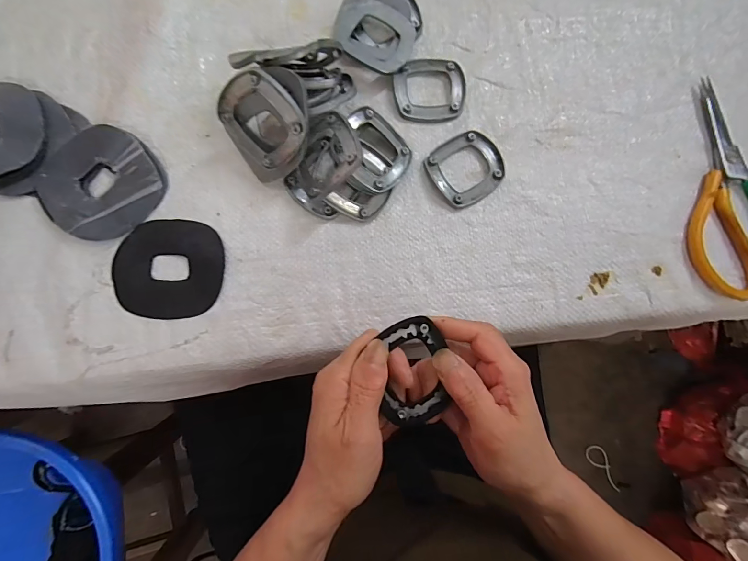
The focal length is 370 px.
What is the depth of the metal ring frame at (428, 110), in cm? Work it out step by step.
Endpoints: (393, 90), (465, 90)
Actual size ~ 6.2 cm
Apparent size = 465 - 393 = 72 px
Distance from the camera = focal length * actual size / apparent size = 370 * 6.2 / 72 = 31.9 cm
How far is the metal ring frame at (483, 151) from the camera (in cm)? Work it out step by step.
Endpoints: (438, 189), (495, 146)
Actual size ~ 6.0 cm
Apparent size = sqrt((495 - 438)**2 + (189 - 146)**2) = 71 px
Distance from the camera = focal length * actual size / apparent size = 370 * 6.0 / 71 = 31.3 cm
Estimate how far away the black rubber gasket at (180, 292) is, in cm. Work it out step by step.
Endpoints: (111, 269), (224, 269)
Actual size ~ 8.7 cm
Apparent size = 224 - 111 = 113 px
Distance from the camera = focal length * actual size / apparent size = 370 * 8.7 / 113 = 28.5 cm
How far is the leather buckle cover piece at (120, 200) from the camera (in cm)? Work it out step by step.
Endpoints: (56, 224), (145, 145)
Actual size ~ 9.2 cm
Apparent size = sqrt((145 - 56)**2 + (224 - 145)**2) = 119 px
Distance from the camera = focal length * actual size / apparent size = 370 * 9.2 / 119 = 28.6 cm
